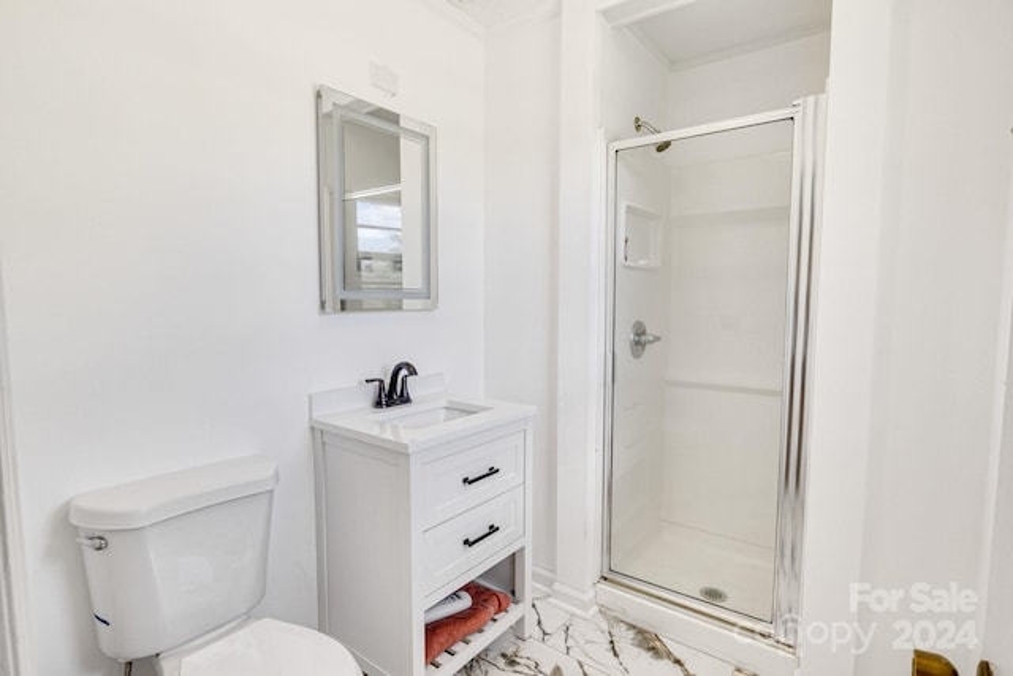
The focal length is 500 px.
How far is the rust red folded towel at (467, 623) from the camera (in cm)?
168.1
